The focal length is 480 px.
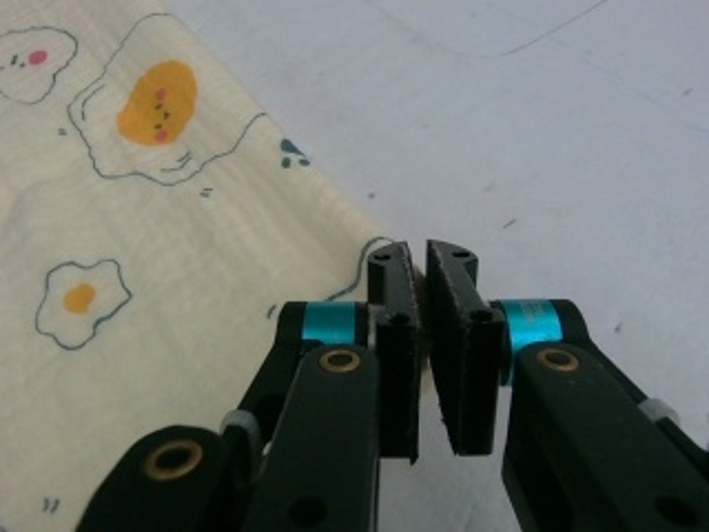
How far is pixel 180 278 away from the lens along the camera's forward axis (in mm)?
191

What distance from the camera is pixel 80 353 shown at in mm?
180

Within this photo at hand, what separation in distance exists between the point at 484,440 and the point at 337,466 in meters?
0.040

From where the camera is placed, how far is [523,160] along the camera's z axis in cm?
19.1

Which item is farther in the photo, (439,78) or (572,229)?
(439,78)

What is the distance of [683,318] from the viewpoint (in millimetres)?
151

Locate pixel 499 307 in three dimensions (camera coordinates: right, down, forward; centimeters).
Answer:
(2.6, 0.7, 8.5)

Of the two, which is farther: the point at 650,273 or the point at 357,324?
the point at 650,273

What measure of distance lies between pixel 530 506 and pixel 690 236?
14.3 centimetres

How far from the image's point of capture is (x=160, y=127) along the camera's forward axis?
0.237 m

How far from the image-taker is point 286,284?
0.178 metres

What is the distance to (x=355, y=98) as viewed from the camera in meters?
0.221

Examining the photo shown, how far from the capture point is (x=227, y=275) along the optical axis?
0.188m

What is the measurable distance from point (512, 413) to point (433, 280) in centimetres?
3.7

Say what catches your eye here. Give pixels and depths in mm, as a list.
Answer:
- cloth (65, 200): 219 mm

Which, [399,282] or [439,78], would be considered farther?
[439,78]

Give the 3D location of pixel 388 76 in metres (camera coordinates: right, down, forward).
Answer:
(0.016, -0.089, 0.225)
